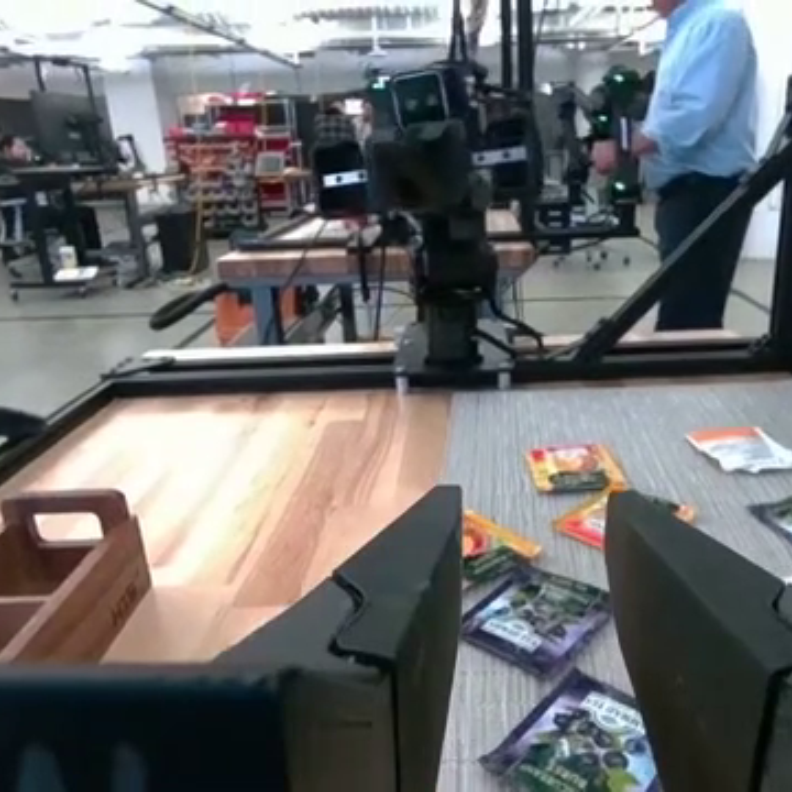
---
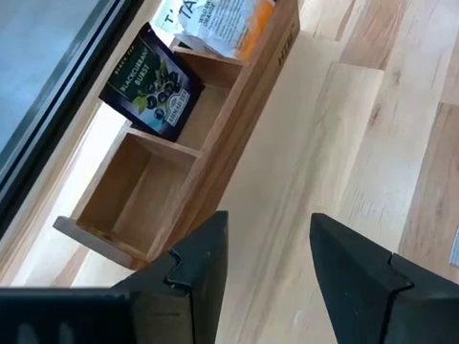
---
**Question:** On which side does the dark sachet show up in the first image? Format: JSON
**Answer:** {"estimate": "right"}

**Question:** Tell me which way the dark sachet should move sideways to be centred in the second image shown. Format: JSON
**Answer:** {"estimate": "right"}

